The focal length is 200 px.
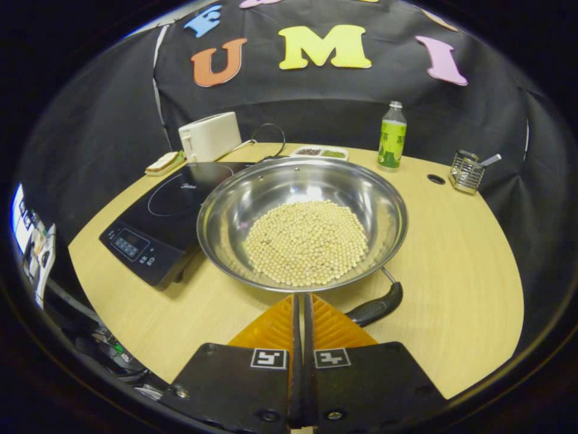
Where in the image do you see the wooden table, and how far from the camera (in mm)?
(453, 272), 196 mm

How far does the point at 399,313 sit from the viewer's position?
6.83 inches

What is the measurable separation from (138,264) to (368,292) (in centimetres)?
30.1

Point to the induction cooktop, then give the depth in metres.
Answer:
[165, 213], 0.285 metres

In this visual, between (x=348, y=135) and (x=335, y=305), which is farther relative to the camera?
(x=348, y=135)

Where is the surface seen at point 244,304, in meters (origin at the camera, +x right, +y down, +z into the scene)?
(-0.055, 0.119, 0.208)

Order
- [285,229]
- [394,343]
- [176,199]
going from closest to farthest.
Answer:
1. [394,343]
2. [285,229]
3. [176,199]

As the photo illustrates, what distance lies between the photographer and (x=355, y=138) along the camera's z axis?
0.67 meters

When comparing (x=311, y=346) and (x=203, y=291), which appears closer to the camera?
(x=311, y=346)

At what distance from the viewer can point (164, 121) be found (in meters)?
0.73

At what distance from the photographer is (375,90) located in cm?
51.5

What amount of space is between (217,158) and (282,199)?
15.38 inches

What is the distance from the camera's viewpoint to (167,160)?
0.57m

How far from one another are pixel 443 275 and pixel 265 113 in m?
0.85

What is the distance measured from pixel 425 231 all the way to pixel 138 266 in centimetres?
44.6

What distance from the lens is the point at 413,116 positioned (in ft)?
1.71

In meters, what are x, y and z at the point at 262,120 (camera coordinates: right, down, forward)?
(-0.121, -0.474, 0.744)

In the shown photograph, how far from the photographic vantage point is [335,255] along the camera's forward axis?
0.787ft

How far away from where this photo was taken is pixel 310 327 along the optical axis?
0.309ft
